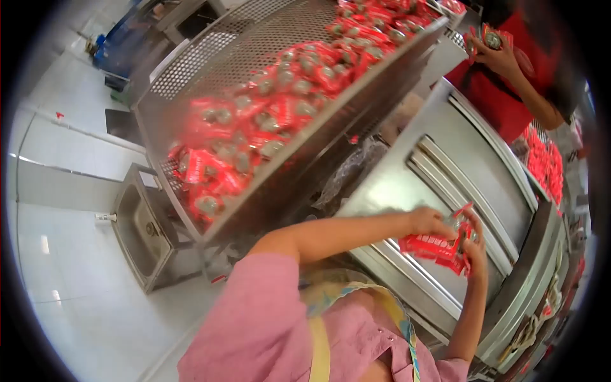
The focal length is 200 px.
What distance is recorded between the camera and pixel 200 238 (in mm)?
375

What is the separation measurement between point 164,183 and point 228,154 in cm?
19.7

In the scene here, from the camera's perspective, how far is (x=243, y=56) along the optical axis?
0.621m

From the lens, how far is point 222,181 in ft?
1.413

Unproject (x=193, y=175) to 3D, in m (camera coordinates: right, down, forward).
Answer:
(-0.288, -0.026, 0.440)

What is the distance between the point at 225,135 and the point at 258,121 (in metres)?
0.095

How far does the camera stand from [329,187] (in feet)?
4.135

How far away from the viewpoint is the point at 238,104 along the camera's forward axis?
0.468m

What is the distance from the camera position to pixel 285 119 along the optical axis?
44.8cm

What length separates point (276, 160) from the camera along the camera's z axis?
0.380m

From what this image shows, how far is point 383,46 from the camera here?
1.408 feet

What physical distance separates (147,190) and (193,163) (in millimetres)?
549

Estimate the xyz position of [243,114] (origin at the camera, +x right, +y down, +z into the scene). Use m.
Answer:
(-0.163, -0.184, 0.461)

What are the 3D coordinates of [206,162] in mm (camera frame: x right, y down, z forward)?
(-260, -61, 460)

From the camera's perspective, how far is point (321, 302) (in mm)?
243
